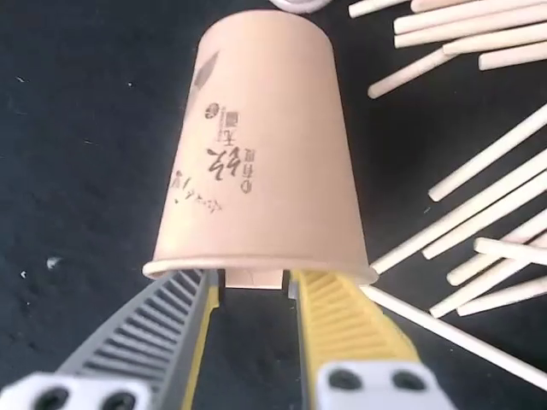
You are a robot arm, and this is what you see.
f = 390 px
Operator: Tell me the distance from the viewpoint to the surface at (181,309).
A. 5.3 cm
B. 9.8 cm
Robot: B. 9.8 cm
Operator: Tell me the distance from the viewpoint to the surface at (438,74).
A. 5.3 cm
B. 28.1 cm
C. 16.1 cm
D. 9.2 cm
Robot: C. 16.1 cm
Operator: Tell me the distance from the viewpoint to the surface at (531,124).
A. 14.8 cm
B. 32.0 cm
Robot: A. 14.8 cm
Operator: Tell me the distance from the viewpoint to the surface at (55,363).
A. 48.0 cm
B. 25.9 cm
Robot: B. 25.9 cm
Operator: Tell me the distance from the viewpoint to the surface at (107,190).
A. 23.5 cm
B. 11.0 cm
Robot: A. 23.5 cm
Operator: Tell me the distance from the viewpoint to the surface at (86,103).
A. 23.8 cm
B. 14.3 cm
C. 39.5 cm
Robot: A. 23.8 cm
